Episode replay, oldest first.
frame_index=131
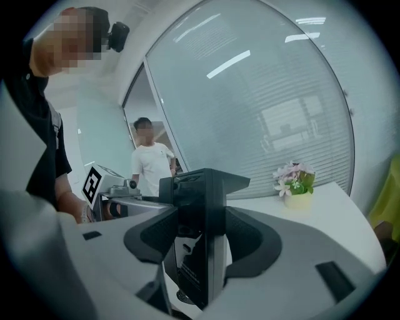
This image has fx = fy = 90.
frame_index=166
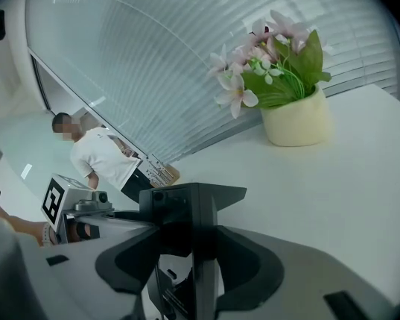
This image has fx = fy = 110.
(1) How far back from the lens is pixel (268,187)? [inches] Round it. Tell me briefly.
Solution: About 7 in from the camera.
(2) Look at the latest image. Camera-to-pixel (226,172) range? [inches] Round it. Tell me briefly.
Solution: Maybe 11 in.
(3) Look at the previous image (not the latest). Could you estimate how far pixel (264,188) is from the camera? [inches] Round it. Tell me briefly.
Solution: 19 in.
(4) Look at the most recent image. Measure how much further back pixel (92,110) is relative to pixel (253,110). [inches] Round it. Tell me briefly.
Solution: I'd say 6 in.
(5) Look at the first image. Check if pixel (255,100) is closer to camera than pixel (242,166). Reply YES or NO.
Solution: YES
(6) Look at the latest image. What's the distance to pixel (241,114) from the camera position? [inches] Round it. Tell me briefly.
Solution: 13 in from the camera.
